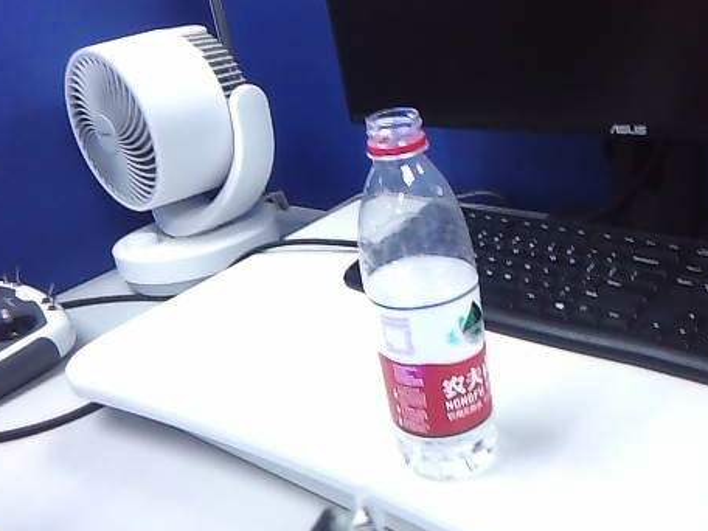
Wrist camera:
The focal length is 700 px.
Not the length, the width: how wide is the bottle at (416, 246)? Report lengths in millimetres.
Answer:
58mm wide.
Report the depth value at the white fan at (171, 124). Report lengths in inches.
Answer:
Roughly 30.4in from the viewpoint.
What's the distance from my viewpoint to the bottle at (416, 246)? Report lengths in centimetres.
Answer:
The depth is 35.8cm.
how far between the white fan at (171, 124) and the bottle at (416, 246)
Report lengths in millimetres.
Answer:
My estimate is 509mm.
